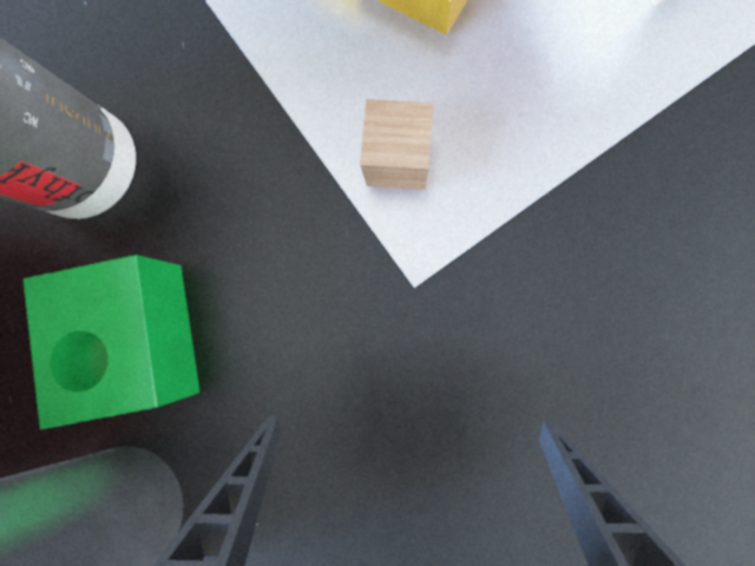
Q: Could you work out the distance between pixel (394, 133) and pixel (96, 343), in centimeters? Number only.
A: 15.3
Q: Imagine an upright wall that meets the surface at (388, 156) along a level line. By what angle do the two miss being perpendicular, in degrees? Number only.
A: 0
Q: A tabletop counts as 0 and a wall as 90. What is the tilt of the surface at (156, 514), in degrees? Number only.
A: 84
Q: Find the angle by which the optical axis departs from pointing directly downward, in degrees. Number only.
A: 6
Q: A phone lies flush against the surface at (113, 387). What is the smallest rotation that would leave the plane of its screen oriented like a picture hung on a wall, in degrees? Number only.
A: 90
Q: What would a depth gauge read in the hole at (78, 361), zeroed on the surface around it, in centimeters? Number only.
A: 1.1
